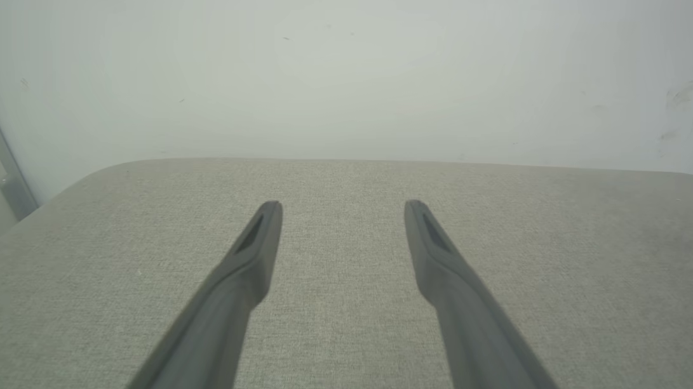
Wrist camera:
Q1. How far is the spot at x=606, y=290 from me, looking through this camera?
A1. 26.4 cm

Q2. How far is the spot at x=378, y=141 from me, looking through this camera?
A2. 66.5 cm

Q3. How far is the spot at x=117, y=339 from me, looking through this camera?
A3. 21.9 cm

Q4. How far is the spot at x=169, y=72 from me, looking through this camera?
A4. 59.1 cm

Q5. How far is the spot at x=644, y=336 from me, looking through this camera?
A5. 22.8 cm

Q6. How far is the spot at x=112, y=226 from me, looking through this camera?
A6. 32.8 cm

